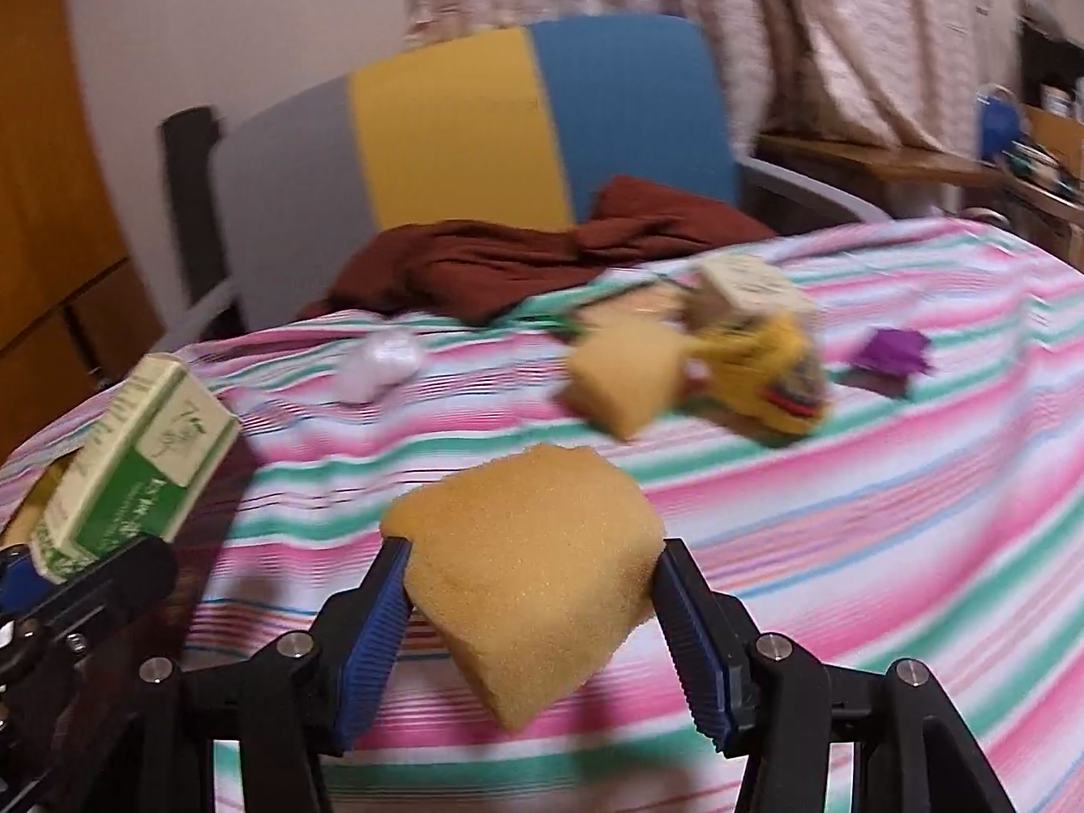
Where in the image can you see a purple scrap? Answer "None" if you can't see it.
Answer: (893, 352)
Where in the image can you see a yellow foam sponge block? Answer "None" if you can't see it.
Answer: (526, 569)
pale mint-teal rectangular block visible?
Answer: no
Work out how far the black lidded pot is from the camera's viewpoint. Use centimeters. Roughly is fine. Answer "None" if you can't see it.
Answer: None
Find a small cream box. Give the pixel, then the depth in centimeters. Answer "None" if you can't see it.
Answer: (745, 286), 28 centimeters
Point to the white crumpled wad, then give the depth in centimeters. Answer "None" if you can't see it.
Answer: (381, 358), 33 centimeters
